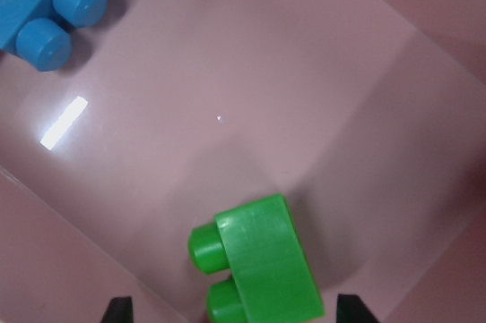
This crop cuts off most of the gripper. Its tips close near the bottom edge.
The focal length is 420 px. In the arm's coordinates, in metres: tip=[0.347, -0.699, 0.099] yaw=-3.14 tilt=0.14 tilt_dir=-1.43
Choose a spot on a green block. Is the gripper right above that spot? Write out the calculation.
Green block: at (269, 295)
Where the gripper would land: (228, 276)
Offset right in the image ≈ 0.021 m
Offset up in the image ≈ -0.010 m
Image right, in the arm's axes = (cos(yaw), sin(yaw)) = (cos(-3.14), sin(-3.14)) = (-1.000, -0.002)
Image up, in the arm's axes = (-sin(yaw), cos(yaw)) = (0.002, -1.000)
Move = offset right · image right + offset up · image up = 0.021 · (-1.000, -0.002) + (-0.010) · (0.002, -1.000) = (-0.021, 0.010) m
Goal = tip + move = (0.347, -0.699) + (-0.021, 0.010) = (0.326, -0.689) m
Length of the move = √((-0.021)² + 0.010²) = 0.023 m
Lined up (within 0.02 m)? 0.023 ≥ 0.02, so no
